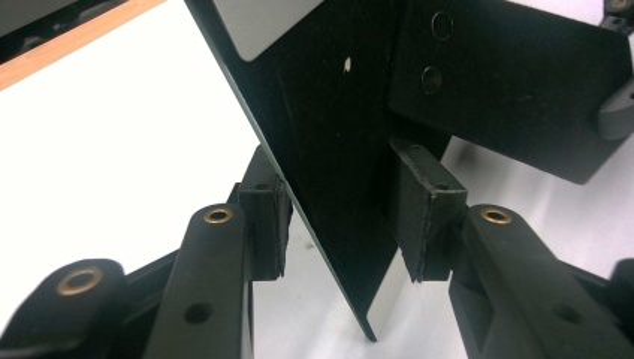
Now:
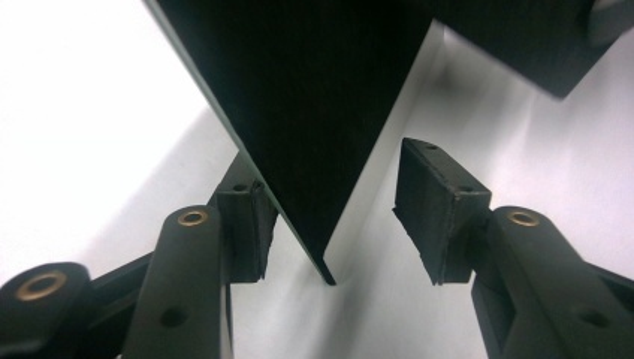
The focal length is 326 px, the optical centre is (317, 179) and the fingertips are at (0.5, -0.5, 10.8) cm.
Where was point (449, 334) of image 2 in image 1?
out of view
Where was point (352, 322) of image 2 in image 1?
out of view
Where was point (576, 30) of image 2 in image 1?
[588, 129]
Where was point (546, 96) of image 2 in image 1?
[566, 181]
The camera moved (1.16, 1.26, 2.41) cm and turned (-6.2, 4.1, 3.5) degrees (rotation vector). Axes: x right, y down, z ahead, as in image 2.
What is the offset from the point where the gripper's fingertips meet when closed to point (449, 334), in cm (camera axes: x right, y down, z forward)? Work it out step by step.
Match in image 1: out of view, so can't triangulate
Depth ≈ 11.4 cm
Right of the camera = (x - centre x) * depth / focal length = (449 - 317) * 11.4 / 326 = 4.6 cm
Down from the camera = (y - centre y) * depth / focal length = (334 - 179) * 11.4 / 326 = 5.4 cm
From the fingertips = (right, down, depth) - fingertips = (4.6, 5.4, 11.4) - (0.5, -0.5, 10.8) = (4.1, 5.9, 0.6) cm
Between the fingers? no
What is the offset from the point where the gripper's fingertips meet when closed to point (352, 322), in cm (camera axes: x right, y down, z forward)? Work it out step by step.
Match in image 1: out of view, so can't triangulate
Depth ≈ 11.7 cm
Right of the camera = (x - centre x) * depth / focal length = (352 - 317) * 11.7 / 326 = 1.3 cm
Down from the camera = (y - centre y) * depth / focal length = (322 - 179) * 11.7 / 326 = 5.1 cm
From the fingertips = (right, down, depth) - fingertips = (1.3, 5.1, 11.7) - (0.5, -0.5, 10.8) = (0.8, 5.6, 0.9) cm
Between the fingers? no
